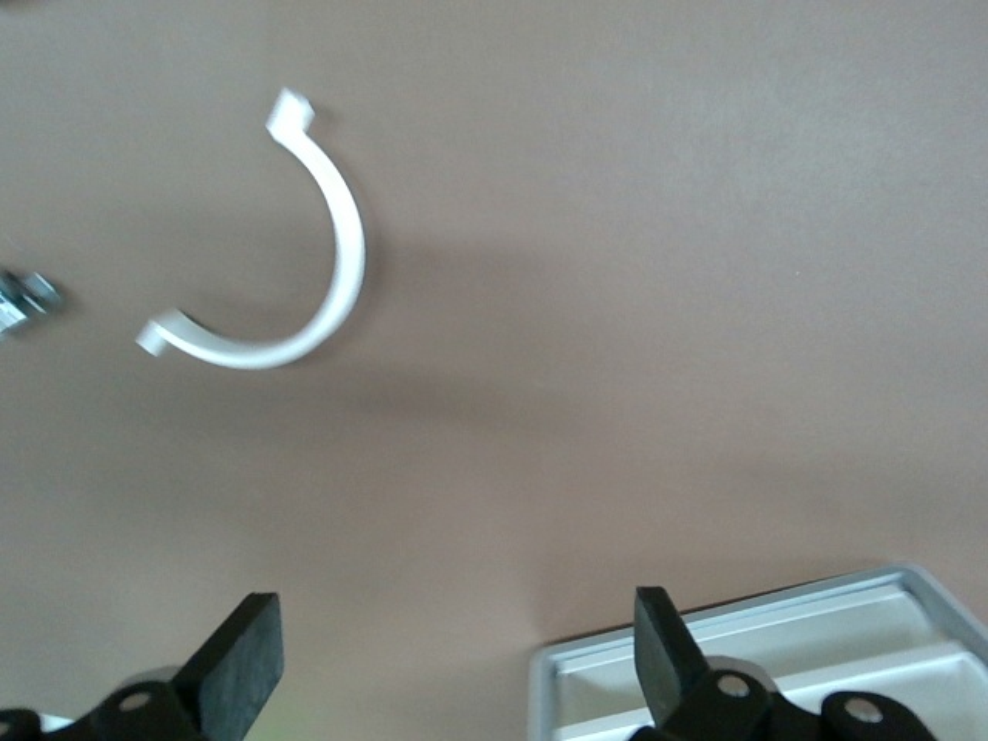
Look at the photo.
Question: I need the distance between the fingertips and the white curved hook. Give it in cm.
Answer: Approximately 32.2cm

